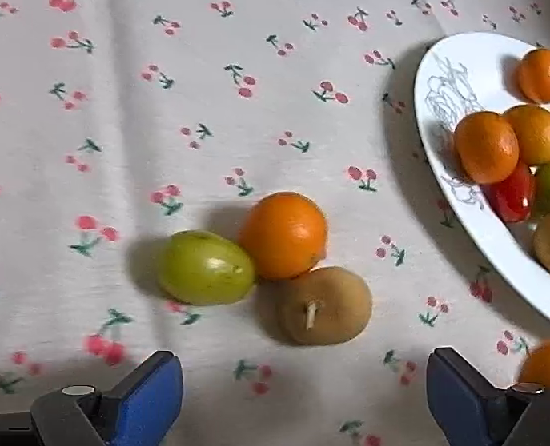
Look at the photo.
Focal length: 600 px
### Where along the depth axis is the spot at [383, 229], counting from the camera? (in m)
0.240 meters

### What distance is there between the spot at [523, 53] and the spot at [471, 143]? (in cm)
14.1 centimeters

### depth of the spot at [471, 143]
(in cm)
24.3 centimeters

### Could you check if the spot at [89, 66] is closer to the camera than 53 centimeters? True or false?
True

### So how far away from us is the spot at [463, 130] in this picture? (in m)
0.245 meters

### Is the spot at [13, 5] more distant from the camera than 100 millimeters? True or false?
True

